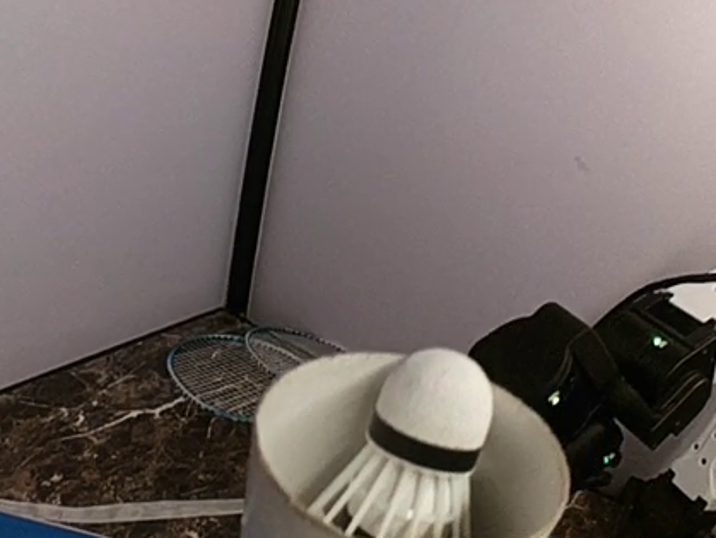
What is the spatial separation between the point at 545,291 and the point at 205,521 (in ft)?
1.711

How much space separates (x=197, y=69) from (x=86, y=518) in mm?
617

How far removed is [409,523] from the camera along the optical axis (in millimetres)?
109

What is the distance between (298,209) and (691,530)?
74.5cm

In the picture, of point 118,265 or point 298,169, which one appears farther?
point 298,169

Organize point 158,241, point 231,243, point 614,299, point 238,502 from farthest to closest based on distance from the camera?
point 231,243, point 158,241, point 614,299, point 238,502

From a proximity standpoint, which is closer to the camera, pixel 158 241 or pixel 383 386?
pixel 383 386

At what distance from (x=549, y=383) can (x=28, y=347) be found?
680 mm

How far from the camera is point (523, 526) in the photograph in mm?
108

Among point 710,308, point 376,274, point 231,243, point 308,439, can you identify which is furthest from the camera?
point 231,243

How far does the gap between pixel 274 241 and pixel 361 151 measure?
0.237 m

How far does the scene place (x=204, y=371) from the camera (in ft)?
2.581

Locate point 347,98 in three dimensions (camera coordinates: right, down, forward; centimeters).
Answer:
(-1.5, -26.2, 87.7)

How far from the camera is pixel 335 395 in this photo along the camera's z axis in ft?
0.404

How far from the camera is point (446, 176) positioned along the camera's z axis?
816mm

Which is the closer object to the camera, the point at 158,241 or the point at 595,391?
the point at 595,391

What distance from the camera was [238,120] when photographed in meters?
0.918

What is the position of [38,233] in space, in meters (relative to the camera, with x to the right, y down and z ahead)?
(-0.402, -0.046, 0.663)

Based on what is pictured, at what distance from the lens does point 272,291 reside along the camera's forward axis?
1.035 metres

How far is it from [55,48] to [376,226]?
524 millimetres

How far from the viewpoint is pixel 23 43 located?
554 mm

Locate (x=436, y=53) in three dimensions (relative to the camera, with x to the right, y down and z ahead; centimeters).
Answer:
(11.1, -30.3, 78.5)

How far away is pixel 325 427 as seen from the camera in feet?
0.393
